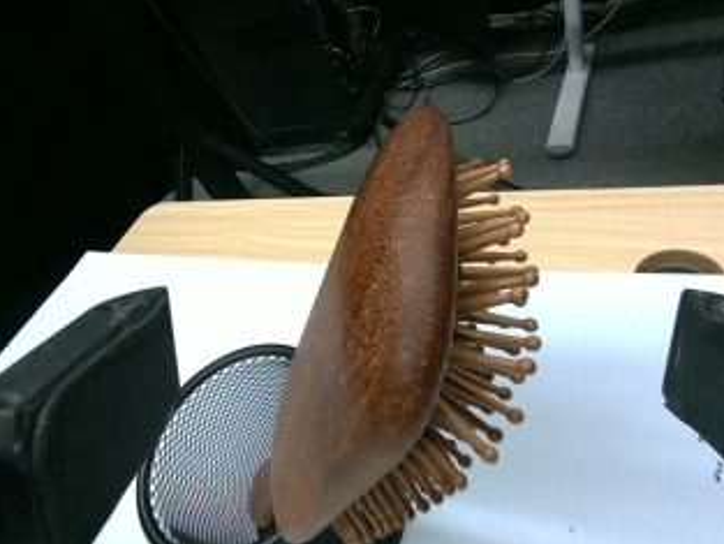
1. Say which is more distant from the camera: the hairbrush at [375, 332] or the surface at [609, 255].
surface at [609, 255]
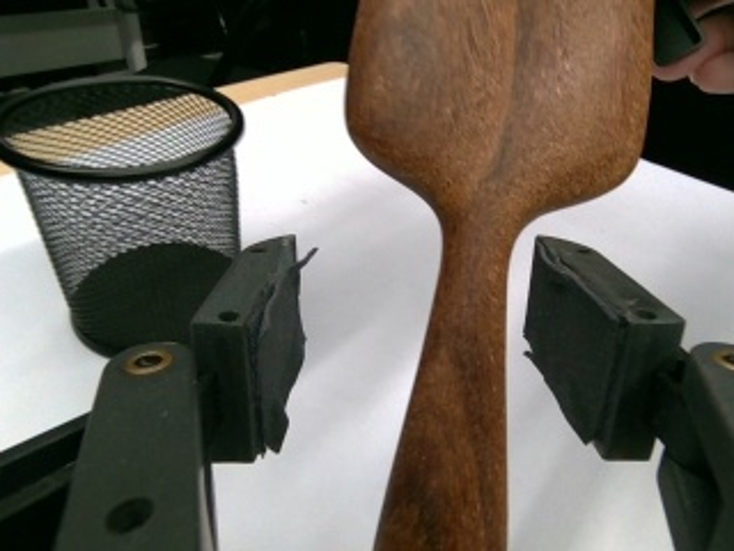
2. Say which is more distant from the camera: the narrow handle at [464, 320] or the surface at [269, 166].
surface at [269, 166]
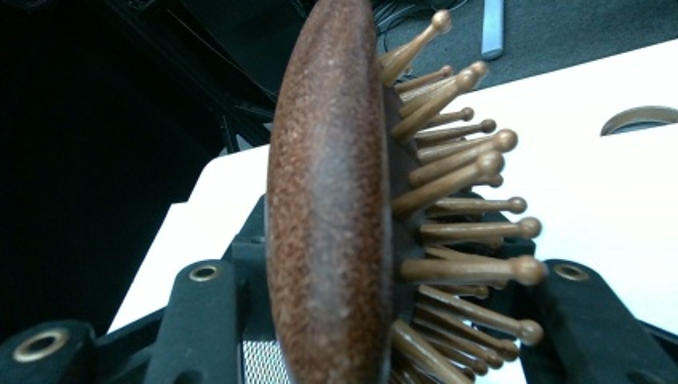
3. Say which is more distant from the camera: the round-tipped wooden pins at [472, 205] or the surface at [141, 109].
surface at [141, 109]
